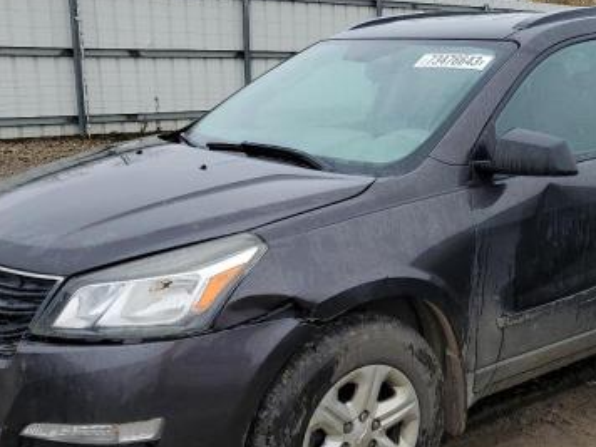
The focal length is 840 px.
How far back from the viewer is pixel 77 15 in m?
14.1

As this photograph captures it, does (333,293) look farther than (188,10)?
No

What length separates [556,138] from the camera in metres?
3.06

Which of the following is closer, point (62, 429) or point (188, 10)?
point (62, 429)

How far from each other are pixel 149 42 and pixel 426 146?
12527 mm

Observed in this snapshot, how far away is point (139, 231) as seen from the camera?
2570 millimetres

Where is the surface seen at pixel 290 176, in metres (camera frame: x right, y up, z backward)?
(-0.02, 0.16, -2.95)

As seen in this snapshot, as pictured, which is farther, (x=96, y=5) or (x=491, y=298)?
(x=96, y=5)

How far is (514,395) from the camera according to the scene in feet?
13.3

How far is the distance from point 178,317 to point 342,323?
21.3 inches

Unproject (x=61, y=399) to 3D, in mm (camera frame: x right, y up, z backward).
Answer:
(-656, -492, -2407)

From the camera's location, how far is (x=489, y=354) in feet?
10.2

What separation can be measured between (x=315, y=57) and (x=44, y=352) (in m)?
2.24

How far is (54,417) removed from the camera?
2428mm

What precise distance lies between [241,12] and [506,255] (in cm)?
1340

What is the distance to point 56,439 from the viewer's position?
245 cm

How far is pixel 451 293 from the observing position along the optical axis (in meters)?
2.89

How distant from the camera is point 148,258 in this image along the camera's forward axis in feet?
8.18

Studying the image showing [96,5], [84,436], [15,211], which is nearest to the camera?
[84,436]

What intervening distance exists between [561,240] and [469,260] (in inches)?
20.4

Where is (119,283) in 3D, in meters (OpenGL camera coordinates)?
(-0.50, -0.17, -2.45)

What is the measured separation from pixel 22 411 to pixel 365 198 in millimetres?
1227

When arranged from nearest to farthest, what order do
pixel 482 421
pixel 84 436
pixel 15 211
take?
pixel 84 436
pixel 15 211
pixel 482 421
